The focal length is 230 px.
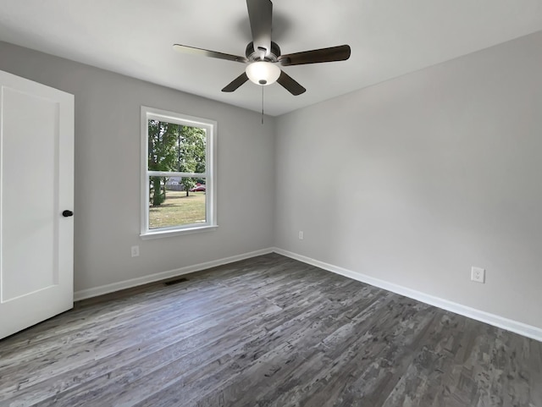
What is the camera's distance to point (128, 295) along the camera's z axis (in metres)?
2.58

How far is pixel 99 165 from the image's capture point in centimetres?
256

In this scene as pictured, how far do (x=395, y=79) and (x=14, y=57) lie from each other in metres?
3.79

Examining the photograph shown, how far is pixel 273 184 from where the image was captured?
426 centimetres

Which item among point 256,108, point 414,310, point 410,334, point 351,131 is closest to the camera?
point 410,334

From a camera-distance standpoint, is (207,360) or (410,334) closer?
(207,360)

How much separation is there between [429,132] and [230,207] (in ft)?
9.05

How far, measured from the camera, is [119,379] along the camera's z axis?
1470mm

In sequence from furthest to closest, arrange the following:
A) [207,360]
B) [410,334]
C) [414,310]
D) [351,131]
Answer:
1. [351,131]
2. [414,310]
3. [410,334]
4. [207,360]

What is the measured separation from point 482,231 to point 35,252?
3993 millimetres

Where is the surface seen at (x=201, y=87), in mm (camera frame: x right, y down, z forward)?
(-889, -1476, 2967)

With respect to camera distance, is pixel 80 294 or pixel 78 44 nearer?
pixel 78 44

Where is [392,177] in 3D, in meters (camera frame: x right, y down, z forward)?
(1.43, -0.31, 2.74)

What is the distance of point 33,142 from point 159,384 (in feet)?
7.15

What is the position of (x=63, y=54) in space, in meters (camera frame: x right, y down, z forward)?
(-2.01, -1.44, 2.26)

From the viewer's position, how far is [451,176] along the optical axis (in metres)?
2.31

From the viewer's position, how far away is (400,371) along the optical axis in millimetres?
1565

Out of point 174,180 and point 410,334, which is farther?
point 174,180

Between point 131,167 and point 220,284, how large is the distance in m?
1.77

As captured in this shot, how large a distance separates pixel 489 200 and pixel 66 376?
3532 millimetres

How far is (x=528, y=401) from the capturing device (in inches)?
53.2

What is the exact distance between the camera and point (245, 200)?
12.8 ft

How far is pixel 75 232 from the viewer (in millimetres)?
2434
